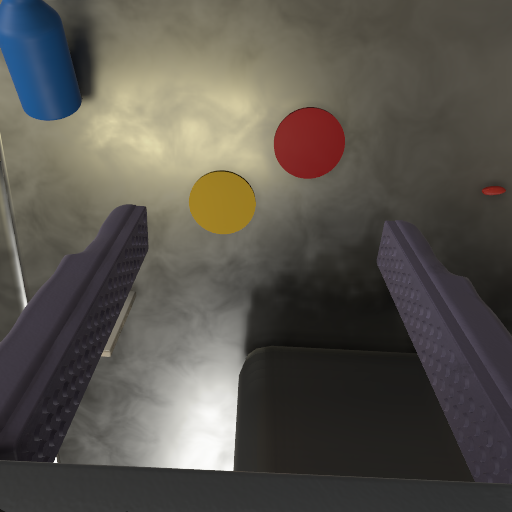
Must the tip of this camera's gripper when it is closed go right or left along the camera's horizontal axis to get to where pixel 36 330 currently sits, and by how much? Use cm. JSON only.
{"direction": "left", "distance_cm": 4.8}

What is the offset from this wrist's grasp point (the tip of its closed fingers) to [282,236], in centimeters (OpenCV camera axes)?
(2.8, -1.6, 40.2)

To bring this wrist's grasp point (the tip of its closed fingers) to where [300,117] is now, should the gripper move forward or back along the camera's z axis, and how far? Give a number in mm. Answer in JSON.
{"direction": "forward", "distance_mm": 331}

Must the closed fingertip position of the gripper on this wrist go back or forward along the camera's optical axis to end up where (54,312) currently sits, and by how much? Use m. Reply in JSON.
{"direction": "back", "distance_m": 0.064}

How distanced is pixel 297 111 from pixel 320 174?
7.3 cm

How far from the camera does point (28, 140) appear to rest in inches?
20.44

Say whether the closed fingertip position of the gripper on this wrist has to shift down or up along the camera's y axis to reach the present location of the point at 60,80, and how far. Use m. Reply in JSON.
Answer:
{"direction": "up", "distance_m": 0.153}

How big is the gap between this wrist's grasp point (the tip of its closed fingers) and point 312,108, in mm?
363

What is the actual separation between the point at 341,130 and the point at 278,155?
7.1 centimetres

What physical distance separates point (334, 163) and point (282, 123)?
72mm

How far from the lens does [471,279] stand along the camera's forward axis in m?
0.60

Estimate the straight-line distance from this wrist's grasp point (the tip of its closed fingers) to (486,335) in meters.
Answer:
0.08

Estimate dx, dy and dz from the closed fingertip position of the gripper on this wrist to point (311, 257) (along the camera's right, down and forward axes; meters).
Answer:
(0.064, 0.009, 0.415)

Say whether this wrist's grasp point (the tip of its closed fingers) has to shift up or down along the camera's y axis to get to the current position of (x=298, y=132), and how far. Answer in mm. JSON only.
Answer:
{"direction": "up", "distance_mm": 122}

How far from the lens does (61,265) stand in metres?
0.12

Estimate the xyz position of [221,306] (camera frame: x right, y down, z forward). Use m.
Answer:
(-0.044, 0.065, 0.616)

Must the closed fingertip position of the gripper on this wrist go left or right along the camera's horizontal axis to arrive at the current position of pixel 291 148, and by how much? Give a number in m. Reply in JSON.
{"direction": "right", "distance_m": 0.035}

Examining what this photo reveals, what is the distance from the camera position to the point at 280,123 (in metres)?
0.51

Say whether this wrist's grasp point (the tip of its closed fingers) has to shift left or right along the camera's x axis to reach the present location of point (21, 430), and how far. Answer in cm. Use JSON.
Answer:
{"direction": "left", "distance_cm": 4.1}

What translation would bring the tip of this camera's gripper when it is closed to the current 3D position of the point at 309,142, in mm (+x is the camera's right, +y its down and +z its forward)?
(54, -113, 342)
